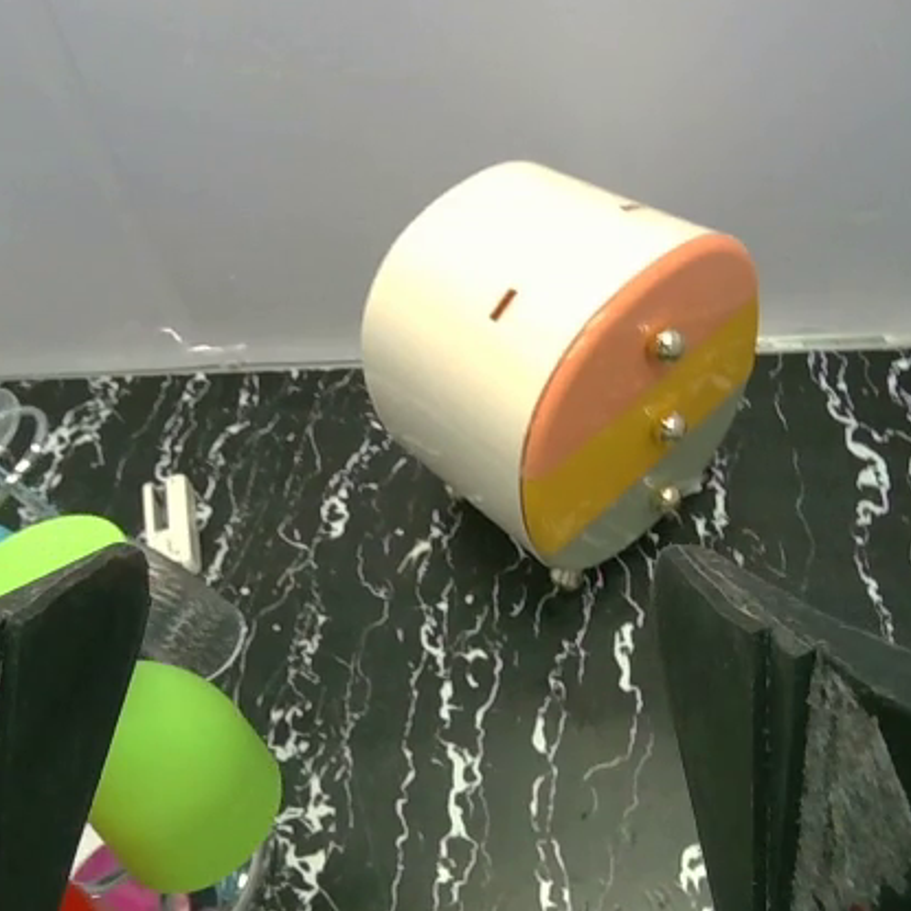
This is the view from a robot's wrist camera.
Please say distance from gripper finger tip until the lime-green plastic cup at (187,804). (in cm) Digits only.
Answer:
26.4
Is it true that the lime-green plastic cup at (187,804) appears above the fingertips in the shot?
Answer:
no
